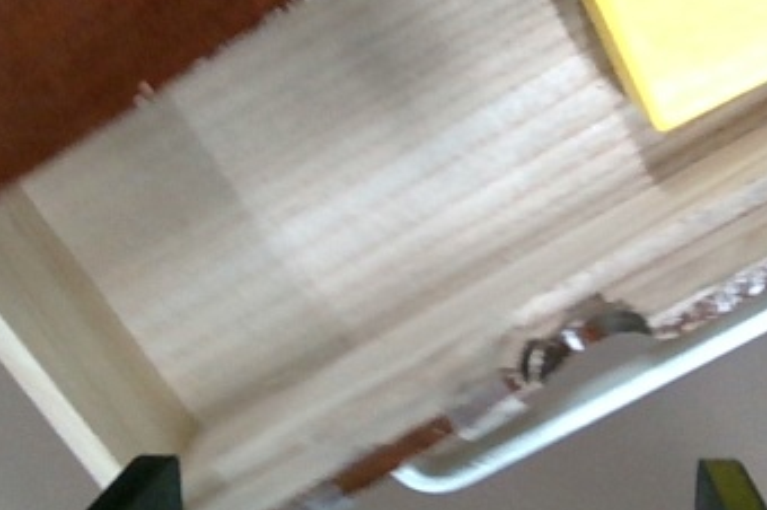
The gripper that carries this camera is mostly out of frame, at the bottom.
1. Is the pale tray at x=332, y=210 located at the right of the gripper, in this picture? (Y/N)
N
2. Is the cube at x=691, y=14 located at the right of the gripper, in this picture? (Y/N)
Y
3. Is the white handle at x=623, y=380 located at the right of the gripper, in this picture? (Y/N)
Y
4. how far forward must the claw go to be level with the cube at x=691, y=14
8.8 cm forward.
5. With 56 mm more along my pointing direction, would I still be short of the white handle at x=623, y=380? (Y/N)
Y
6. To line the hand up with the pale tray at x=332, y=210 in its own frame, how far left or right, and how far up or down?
Move the gripper 4.7 cm left and 3.7 cm up.
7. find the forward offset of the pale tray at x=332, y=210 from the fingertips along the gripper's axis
The pale tray at x=332, y=210 is 14.6 cm ahead.
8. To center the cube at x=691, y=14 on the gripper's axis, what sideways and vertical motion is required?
To line the gripper up with the cube at x=691, y=14 in its own frame, it should move 6.5 cm right and 9.9 cm up.
